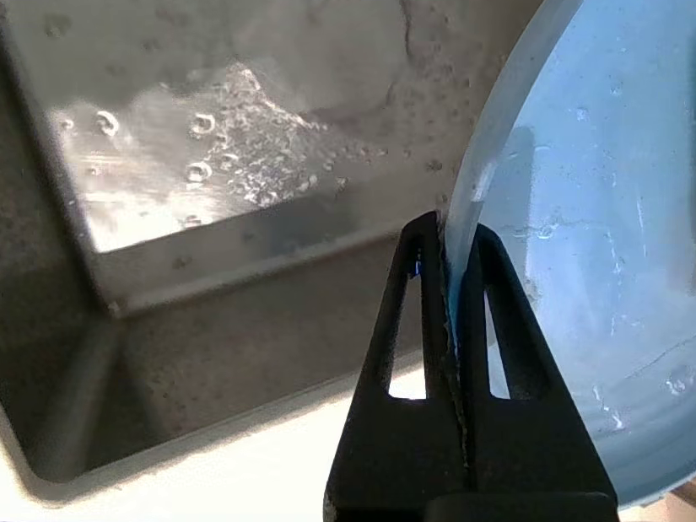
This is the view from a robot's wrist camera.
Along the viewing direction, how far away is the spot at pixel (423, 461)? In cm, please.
Roughly 7.5 cm.
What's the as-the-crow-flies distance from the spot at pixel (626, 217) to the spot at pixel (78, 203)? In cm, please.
Roughly 35.6 cm.
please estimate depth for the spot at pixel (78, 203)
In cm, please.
Roughly 39.3 cm.
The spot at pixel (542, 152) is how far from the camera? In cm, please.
Roughly 13.8 cm.
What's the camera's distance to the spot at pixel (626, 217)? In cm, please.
Roughly 16.2 cm.
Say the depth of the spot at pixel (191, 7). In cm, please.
Roughly 39.8 cm.
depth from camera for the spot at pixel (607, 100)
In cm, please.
Roughly 14.0 cm.
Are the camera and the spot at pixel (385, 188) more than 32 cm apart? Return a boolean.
True
